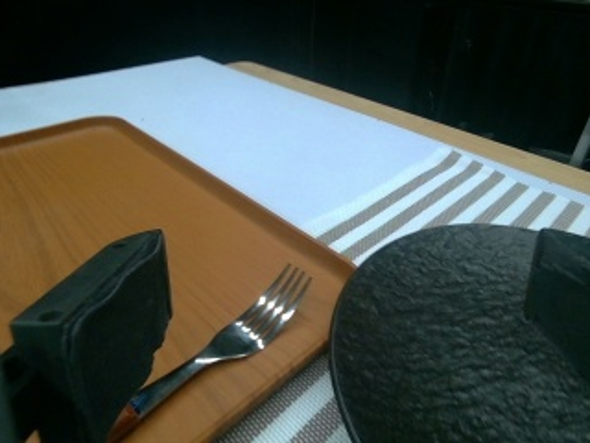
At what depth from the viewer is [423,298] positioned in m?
0.221

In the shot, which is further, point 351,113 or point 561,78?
point 561,78

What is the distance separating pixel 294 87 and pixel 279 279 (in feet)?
1.497

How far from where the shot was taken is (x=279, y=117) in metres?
0.487

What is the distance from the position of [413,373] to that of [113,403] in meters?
0.149

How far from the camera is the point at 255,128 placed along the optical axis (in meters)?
0.457

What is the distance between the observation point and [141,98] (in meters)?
0.530

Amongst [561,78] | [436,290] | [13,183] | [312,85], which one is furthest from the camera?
[561,78]

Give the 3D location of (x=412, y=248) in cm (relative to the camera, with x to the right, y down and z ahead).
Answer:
(7.3, 1.7, 24.6)

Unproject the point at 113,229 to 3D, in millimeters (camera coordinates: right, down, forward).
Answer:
(-130, 6, 293)

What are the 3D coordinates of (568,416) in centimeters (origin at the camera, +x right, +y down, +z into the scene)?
(12.0, 8.5, 16.9)

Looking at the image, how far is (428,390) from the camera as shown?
17.8 centimetres

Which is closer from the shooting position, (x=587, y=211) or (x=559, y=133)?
(x=587, y=211)

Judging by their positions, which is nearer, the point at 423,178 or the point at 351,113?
the point at 423,178

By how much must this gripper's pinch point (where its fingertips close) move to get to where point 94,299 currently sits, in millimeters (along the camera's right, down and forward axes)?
(-45, 6, -47)

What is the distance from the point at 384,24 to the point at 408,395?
1.734 meters

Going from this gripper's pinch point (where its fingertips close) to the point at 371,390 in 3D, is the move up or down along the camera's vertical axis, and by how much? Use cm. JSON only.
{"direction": "down", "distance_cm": 6.6}

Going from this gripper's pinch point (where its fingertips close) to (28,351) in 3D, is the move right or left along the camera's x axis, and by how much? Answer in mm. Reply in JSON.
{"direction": "left", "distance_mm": 52}

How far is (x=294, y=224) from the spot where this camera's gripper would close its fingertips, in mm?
193

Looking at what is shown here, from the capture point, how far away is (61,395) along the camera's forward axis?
60 mm

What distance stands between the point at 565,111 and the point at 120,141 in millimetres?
1724

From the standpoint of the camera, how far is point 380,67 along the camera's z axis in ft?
5.647

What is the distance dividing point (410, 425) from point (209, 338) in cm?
10.9

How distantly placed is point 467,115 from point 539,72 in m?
0.332

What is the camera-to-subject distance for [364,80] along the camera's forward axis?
1770mm

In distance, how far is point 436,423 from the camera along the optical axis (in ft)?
0.540

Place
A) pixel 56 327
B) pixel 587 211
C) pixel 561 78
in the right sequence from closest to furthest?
pixel 56 327 < pixel 587 211 < pixel 561 78
